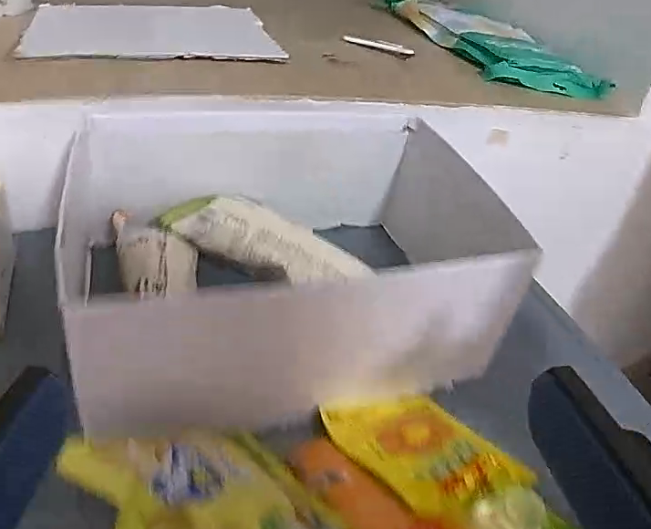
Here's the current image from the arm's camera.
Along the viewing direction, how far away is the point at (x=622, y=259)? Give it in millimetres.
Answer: Depth: 913 millimetres.
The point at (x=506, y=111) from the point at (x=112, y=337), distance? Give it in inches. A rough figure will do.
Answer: My estimate is 19 inches.
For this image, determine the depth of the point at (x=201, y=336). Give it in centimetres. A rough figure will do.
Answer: Maybe 26 centimetres.
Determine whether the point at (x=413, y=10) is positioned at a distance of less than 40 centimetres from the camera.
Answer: No.
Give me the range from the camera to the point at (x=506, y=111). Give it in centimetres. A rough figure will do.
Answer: Approximately 57 centimetres.
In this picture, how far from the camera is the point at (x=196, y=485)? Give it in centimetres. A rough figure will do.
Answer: Estimated at 22 centimetres.
